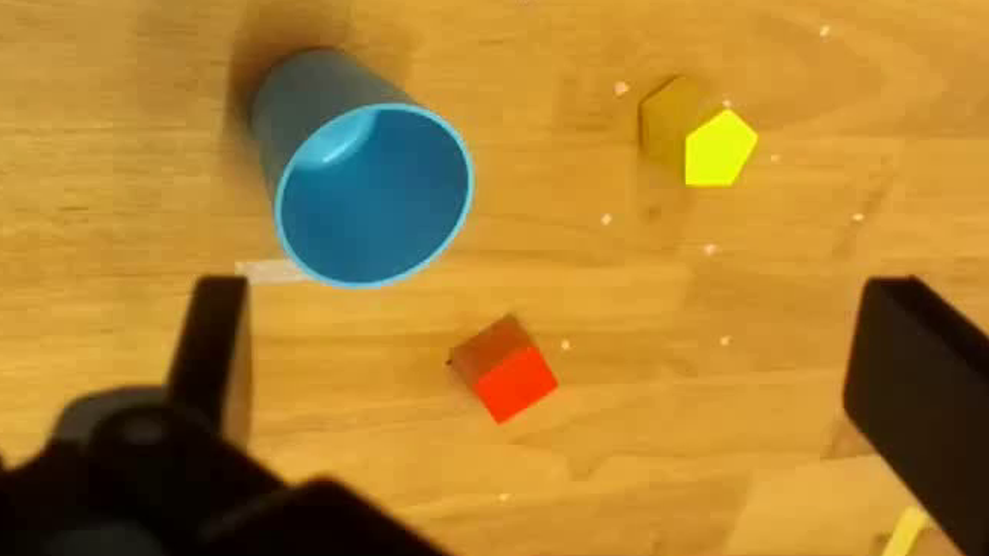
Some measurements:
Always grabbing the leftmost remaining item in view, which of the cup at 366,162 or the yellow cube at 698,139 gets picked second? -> the yellow cube
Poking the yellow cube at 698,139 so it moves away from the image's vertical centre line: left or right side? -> left
